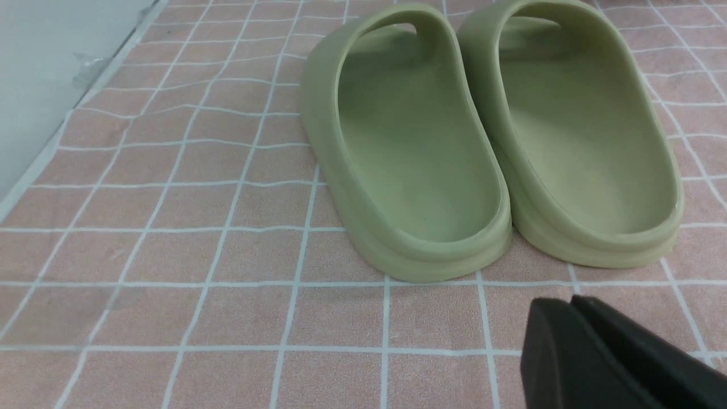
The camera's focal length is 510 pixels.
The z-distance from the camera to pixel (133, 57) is forty-seven centimetres.
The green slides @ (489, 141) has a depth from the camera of twenty-nine centimetres.
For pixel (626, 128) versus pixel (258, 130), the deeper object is pixel (258, 130).
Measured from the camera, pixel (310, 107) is thirty-four centimetres away.
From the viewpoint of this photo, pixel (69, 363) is twenty-five centimetres away.
